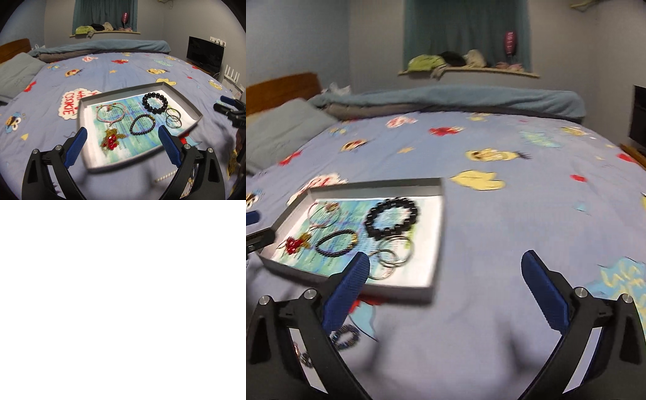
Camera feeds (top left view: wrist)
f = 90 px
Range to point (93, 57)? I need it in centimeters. 76.0 centimeters
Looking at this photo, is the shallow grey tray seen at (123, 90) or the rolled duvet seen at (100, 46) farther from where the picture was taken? the rolled duvet
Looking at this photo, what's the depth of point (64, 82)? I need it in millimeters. 402 millimeters
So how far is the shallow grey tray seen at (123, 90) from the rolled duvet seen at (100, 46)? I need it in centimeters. 86.0 centimeters
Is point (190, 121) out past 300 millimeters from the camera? no
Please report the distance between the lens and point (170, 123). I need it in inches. 8.6 inches
